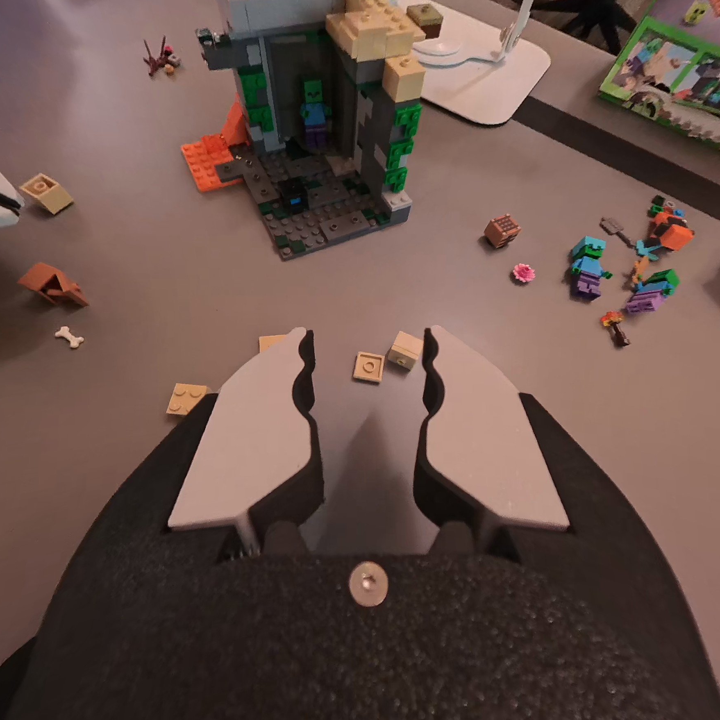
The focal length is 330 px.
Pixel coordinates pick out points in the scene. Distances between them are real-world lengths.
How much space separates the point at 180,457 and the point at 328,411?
112mm

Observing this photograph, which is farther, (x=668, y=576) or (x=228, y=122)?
(x=228, y=122)

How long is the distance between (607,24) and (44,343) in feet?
8.149

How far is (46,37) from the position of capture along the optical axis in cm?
29.6

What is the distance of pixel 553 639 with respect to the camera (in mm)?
44

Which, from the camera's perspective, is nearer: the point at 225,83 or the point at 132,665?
the point at 132,665

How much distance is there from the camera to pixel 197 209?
23.3cm

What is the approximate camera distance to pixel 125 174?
241 mm

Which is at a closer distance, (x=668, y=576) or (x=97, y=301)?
(x=668, y=576)

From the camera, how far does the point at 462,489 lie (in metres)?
0.067

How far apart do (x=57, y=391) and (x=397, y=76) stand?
242 mm

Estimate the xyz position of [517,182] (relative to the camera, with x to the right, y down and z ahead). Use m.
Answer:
(0.131, -0.147, 0.266)

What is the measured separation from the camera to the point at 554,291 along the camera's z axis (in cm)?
22.6

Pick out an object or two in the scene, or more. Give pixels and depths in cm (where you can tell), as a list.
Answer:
- pink flower (523, 273): 22.3 cm
- model (316, 129): 23.9 cm
- tan two-by-two plate (186, 397)
- small tan brick (404, 350): 18.4 cm
- brown cube (502, 231): 22.2 cm
- flat tan tile (368, 366): 19.3 cm

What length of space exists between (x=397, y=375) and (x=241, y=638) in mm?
157

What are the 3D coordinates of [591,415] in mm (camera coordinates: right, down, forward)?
(138, 33, 193)

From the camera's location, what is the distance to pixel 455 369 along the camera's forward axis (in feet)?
0.330

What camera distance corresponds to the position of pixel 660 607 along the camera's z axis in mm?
50
